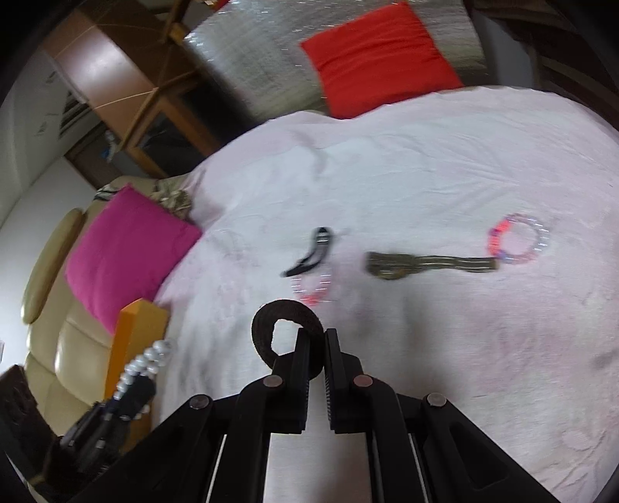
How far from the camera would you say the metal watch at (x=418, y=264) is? 18.2 centimeters
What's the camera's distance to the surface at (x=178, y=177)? 84.3 centimeters
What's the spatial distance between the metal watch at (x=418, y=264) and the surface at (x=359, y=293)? 5.7 centimeters
